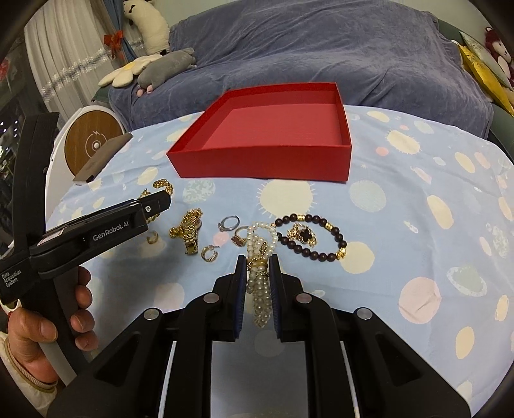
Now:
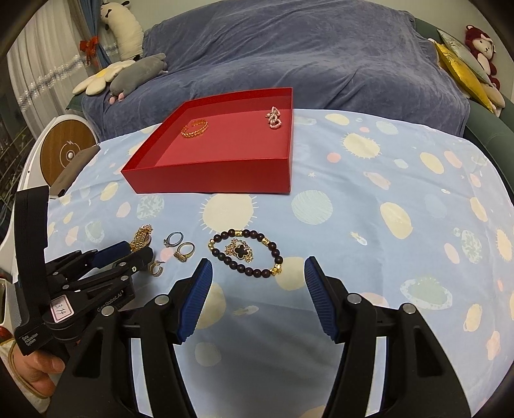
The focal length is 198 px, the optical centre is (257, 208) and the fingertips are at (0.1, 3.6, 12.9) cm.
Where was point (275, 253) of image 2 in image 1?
[339, 237]
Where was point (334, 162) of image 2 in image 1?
[383, 156]
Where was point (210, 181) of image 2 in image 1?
[266, 166]
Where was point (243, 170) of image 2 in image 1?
[306, 156]
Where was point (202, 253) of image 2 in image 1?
[262, 238]
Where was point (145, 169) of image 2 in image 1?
[194, 152]
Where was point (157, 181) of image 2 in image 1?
[207, 165]
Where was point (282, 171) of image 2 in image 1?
[344, 159]
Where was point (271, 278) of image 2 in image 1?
[336, 262]
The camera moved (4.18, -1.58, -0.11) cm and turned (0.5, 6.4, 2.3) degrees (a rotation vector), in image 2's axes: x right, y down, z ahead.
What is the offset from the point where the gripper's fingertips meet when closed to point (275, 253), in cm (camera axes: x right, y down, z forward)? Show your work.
In image 1: (339, 237)
Lens distortion: too large to triangulate
Depth ≈ 18.3 cm
Right of the camera = (x - centre x) · depth / focal length = (275 - 257) · 18.3 / 198 = 1.7 cm
Down from the camera = (y - centre y) · depth / focal length = (253 - 208) · 18.3 / 198 = 4.2 cm
Offset = (right, down, depth) - fingertips = (1.7, 4.2, 18.3) - (0.1, 3.6, 12.9) = (1.6, 0.6, 5.4) cm
Would closing now pinch that exact spot? no
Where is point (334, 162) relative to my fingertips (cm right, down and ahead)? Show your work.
In image 1: (383, 156)
Lens distortion: too large to triangulate
Depth ≈ 25.1 cm
Right of the camera ≈ 10.6 cm
Down from the camera ≈ -6.3 cm
Offset = (right, down, depth) - fingertips = (10.6, -6.3, 25.1) - (0.1, 3.6, 12.9) = (10.5, -9.9, 12.2) cm
Would closing now pinch that exact spot? no
